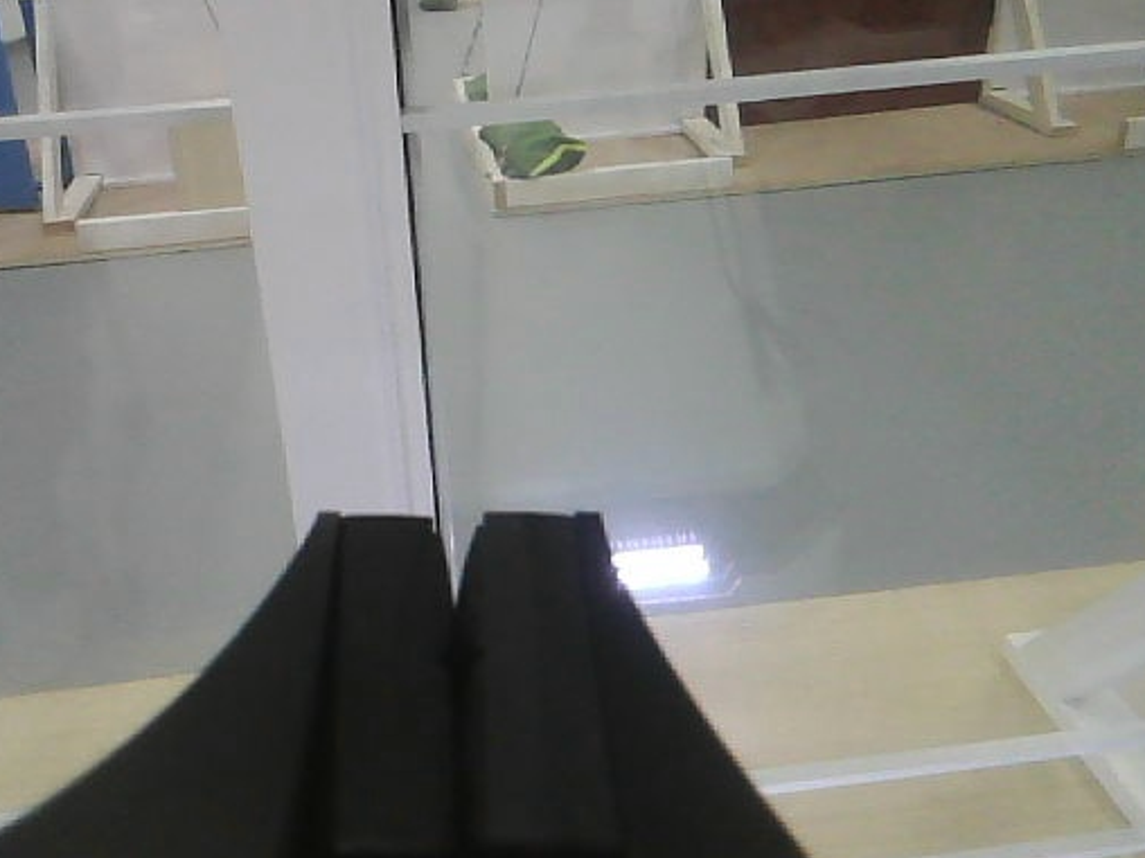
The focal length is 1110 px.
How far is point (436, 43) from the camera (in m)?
0.535
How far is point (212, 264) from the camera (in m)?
0.598
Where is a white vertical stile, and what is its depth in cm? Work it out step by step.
Pixel: (321, 201)
Edge pixels: (244, 176), (400, 152)
Size in pixels = sqrt((400 - 244)^2 + (176 - 152)^2) = 158 px
True size ≈ 7.7 cm
Depth = focal length * true size / size in pixels = 1110 * 7.7 / 158 = 54.1 cm
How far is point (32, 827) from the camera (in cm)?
8.3
